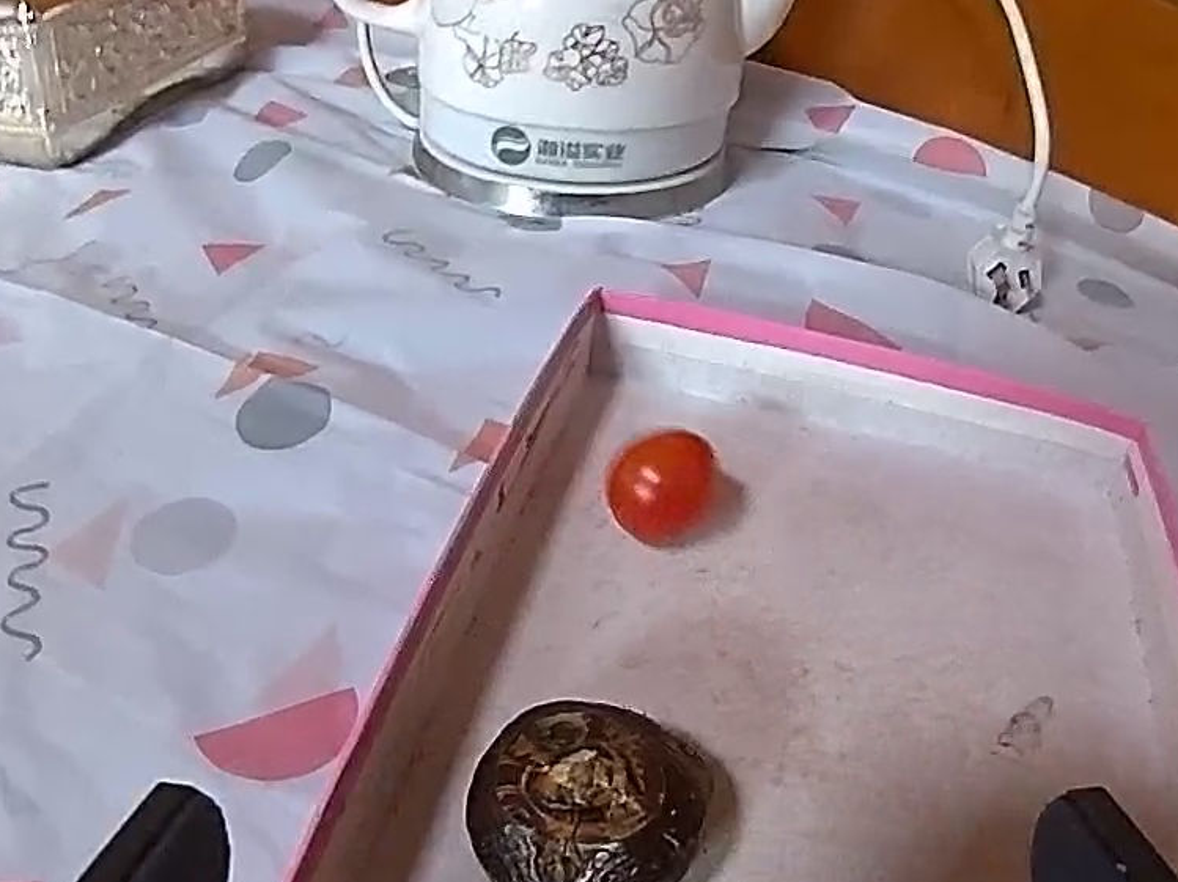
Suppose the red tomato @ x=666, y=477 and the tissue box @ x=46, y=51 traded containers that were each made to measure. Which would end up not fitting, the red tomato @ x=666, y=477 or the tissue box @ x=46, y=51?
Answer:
the tissue box
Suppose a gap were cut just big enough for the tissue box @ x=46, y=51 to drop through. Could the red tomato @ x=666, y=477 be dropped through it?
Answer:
yes
